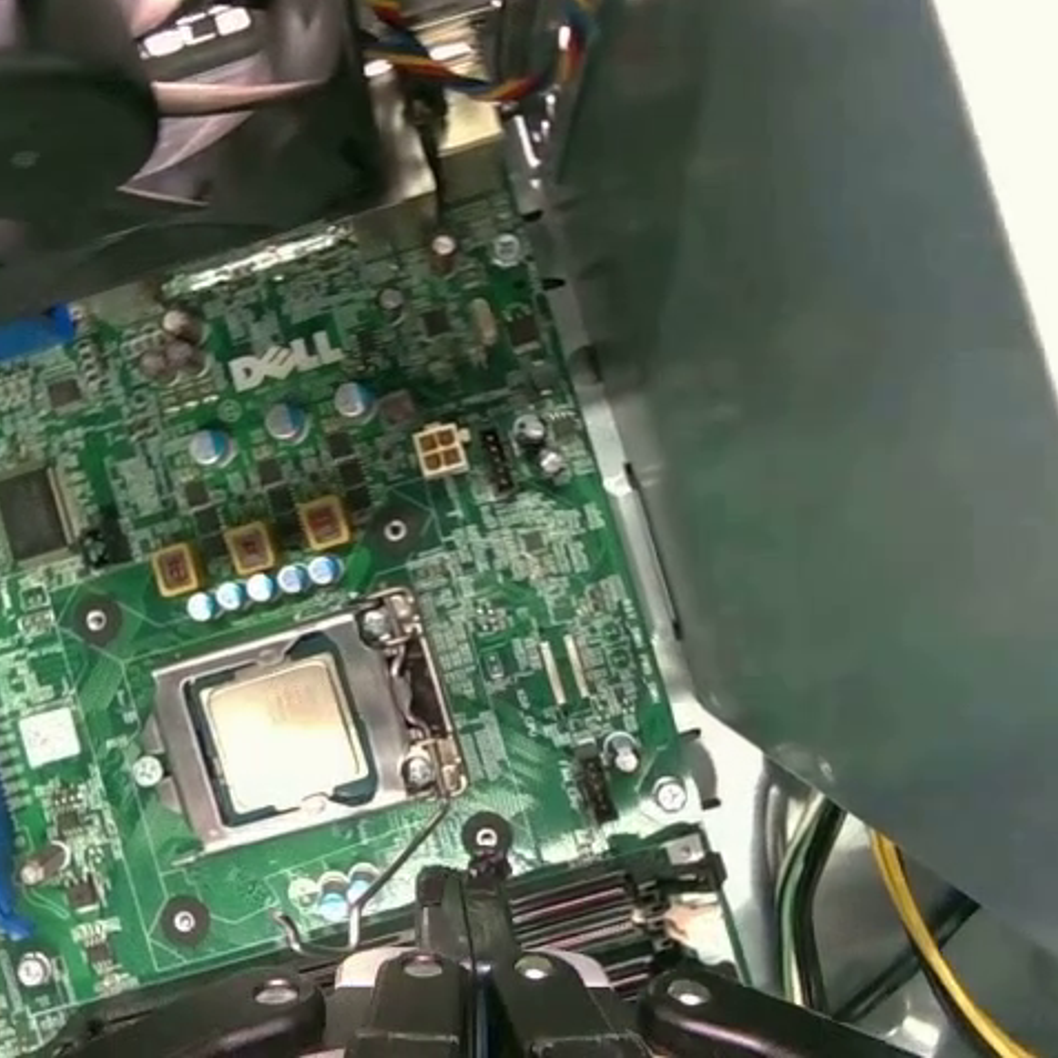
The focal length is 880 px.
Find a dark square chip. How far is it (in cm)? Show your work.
Pixel: (29, 493)
Opposite edges: (22, 472), (42, 556)
Apparent size = √((42 - 22)² + (556 - 472)²) = 86 px
Physical size ≈ 2.1 cm
Depth = focal length · physical size / apparent size = 880 · 2.1 / 86 = 21.5 cm
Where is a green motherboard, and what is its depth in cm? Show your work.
Pixel: (296, 608)
Opposite edges: (74, 333), (251, 956)
Apparent size = √((251 - 74)² + (956 - 333)²) = 648 px
Physical size ≈ 15.6 cm
Depth = focal length · physical size / apparent size = 880 · 15.6 / 648 = 21.2 cm
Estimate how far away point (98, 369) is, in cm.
21.2
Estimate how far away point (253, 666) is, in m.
0.20
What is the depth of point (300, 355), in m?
0.21
